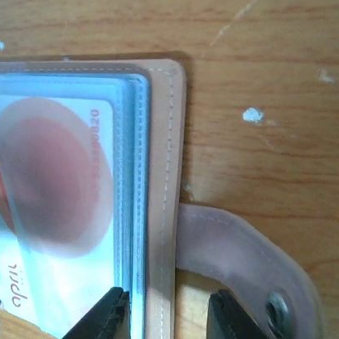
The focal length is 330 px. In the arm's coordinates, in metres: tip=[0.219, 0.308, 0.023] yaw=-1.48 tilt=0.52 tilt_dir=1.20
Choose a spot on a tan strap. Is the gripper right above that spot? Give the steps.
Tan strap: pixel (254, 272)
Where the gripper would land: (187, 284)
Gap right in the picture: about 0.022 m
Gap up in the picture: about 0.012 m
Picture right, in the arm's axes = (cos(yaw), sin(yaw)) = (cos(-1.48), sin(-1.48)) = (0.091, -0.996)
Picture up, in the arm's axes = (-sin(yaw), cos(yaw)) = (0.996, 0.091)
Move = gap right * picture right + gap up * picture up = 0.022 * (0.091, -0.996) + 0.012 * (0.996, 0.091) = (0.014, -0.021) m
Goal = tip + move = (0.219, 0.308) + (0.014, -0.021) = (0.233, 0.287) m
Distance to move = sqrt(0.014^2 + (-0.021)^2) = 0.025 m
Lined up (within 0.02 m)? 0.025 >= 0.02, so no
